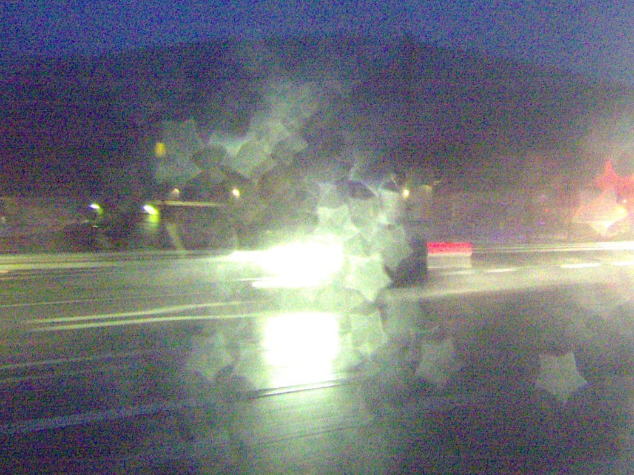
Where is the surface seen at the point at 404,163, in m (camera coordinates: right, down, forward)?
(4.24, -3.44, 28.60)

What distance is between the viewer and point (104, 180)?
42.1 m

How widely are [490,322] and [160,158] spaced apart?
162 feet

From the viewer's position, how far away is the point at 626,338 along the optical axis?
7509 millimetres

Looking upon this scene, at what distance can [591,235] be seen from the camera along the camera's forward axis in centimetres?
2292

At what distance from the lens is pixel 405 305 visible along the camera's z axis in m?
9.83

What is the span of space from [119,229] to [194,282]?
29845 mm

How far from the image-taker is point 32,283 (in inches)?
461

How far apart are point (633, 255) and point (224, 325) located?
22.5 meters

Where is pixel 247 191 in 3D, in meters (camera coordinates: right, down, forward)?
(-6.21, -3.94, 53.26)

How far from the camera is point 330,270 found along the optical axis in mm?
11179

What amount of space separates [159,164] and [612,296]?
4822cm

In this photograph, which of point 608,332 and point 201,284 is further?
point 201,284

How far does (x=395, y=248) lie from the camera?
11649mm

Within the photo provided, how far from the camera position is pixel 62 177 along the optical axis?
1817 inches

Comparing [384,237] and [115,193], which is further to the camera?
[115,193]

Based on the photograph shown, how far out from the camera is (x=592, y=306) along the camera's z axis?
33.2 feet

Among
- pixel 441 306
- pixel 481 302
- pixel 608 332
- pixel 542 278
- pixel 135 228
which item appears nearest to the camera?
pixel 608 332

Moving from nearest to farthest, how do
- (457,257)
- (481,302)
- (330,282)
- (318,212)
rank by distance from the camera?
(481,302) < (330,282) < (457,257) < (318,212)

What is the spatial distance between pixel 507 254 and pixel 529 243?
3.32ft

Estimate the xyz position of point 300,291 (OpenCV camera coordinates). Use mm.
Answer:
(-328, 981, 11417)

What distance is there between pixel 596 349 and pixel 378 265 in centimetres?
513

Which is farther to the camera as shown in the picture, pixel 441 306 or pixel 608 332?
pixel 441 306
